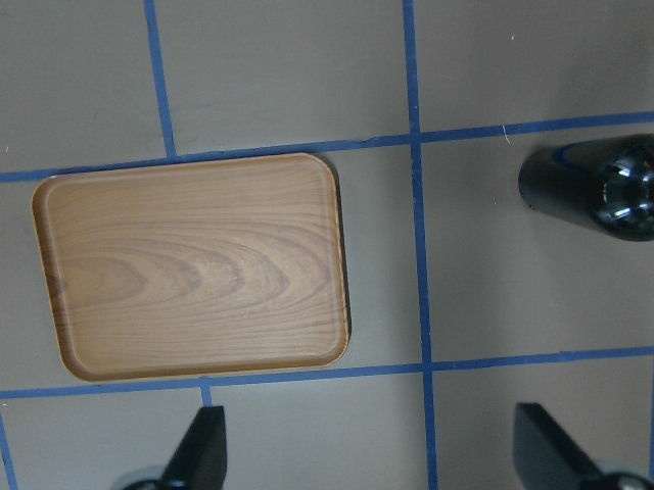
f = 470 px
> To reach the bottle at (x=594, y=184), how far do I go left or right, up or down, forward or back? [inches] Round it.
7 inches right, 3 inches up and 7 inches forward.
> What's the spacing between the jaw tips and the tray at (x=189, y=270)? [inches] Round it.
15 inches.
